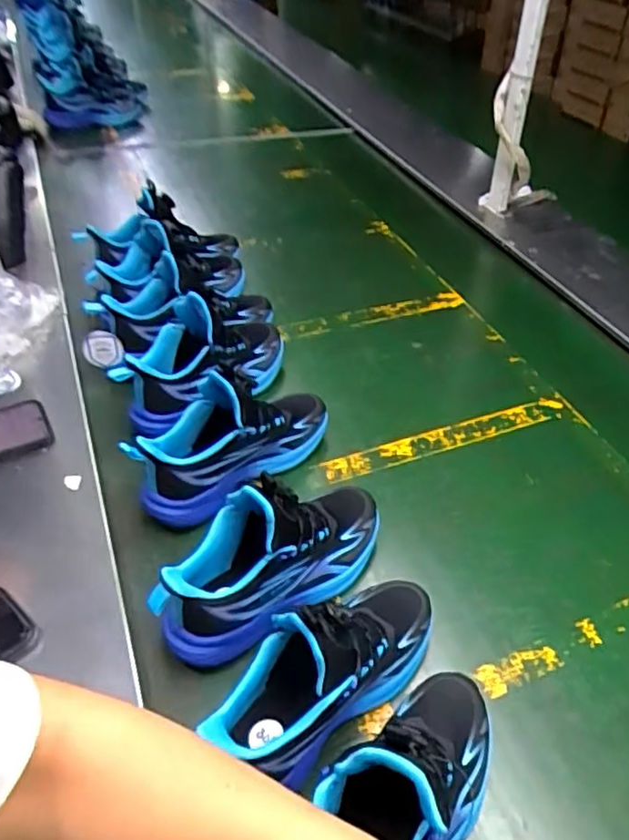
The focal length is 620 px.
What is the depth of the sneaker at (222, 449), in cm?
70.4
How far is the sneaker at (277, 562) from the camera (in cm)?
59.3
